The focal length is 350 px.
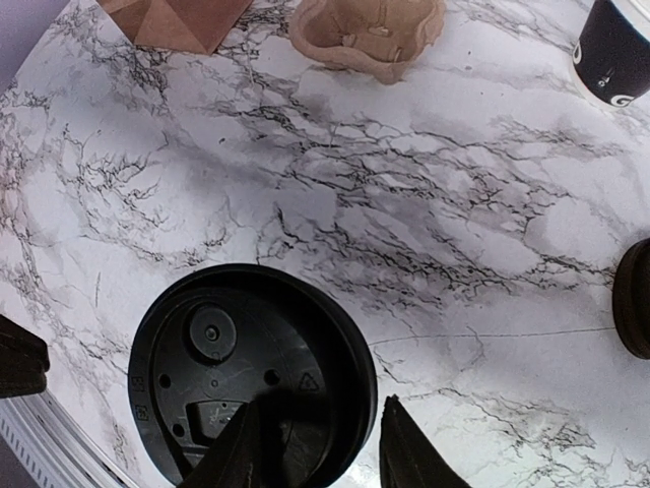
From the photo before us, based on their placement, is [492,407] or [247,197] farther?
[247,197]

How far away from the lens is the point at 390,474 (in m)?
0.08

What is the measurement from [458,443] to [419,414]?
3.5 cm

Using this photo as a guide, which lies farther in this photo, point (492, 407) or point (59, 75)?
point (59, 75)

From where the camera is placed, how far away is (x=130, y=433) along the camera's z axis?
0.22m

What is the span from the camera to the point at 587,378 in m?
0.18

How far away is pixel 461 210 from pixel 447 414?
130 mm

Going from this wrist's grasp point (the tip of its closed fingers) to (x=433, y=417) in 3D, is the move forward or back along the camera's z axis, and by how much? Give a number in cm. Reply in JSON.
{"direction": "forward", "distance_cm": 9.9}

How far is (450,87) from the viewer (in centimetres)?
23.3

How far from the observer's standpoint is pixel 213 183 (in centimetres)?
24.9

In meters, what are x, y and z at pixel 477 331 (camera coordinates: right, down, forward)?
(0.100, 0.056, 0.198)

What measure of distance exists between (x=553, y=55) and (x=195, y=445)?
35.4 centimetres

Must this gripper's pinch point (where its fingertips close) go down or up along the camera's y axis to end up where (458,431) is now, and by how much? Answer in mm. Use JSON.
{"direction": "down", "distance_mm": 68}

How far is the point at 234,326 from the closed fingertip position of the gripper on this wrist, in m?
0.04

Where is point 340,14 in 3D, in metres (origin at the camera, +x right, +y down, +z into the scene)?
(0.019, -0.178, 0.237)

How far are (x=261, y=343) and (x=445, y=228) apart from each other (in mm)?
159

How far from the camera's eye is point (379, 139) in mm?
234

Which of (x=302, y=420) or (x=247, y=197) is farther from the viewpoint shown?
(x=247, y=197)

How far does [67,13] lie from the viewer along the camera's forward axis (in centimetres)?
36.5

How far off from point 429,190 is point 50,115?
41.4 centimetres

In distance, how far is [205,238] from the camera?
24.1 centimetres

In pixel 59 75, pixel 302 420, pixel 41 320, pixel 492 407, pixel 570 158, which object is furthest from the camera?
pixel 59 75

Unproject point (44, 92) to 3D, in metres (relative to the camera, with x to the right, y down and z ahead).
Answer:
(-0.350, -0.191, 0.327)

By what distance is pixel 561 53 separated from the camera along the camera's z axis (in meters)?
0.22

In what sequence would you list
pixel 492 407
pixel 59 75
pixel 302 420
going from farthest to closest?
pixel 59 75, pixel 492 407, pixel 302 420

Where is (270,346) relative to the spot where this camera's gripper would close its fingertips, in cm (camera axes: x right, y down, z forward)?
(-1.4, -2.3, 0.1)

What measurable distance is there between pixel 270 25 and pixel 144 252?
223 millimetres
